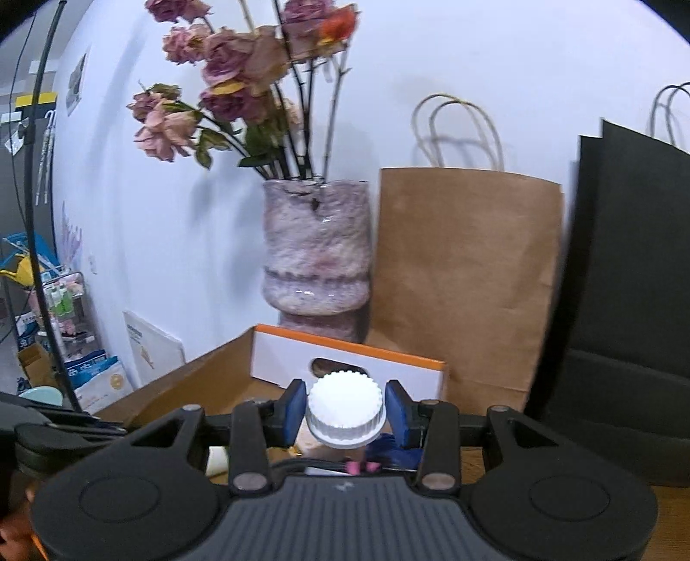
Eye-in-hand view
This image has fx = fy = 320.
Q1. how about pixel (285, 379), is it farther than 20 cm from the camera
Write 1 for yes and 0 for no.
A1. 1

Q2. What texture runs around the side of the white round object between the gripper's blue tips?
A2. Vertical ridges

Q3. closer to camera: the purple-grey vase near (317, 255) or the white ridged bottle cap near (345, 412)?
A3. The white ridged bottle cap is nearer.

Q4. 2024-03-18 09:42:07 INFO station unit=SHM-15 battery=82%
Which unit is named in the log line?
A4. SHM-15

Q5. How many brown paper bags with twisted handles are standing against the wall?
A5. One

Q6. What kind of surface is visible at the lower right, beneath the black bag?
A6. A brown wooden surface

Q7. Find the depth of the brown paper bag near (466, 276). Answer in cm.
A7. Approximately 30.8 cm.

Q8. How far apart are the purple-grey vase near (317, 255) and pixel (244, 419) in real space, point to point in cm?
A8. Roughly 26.2 cm.

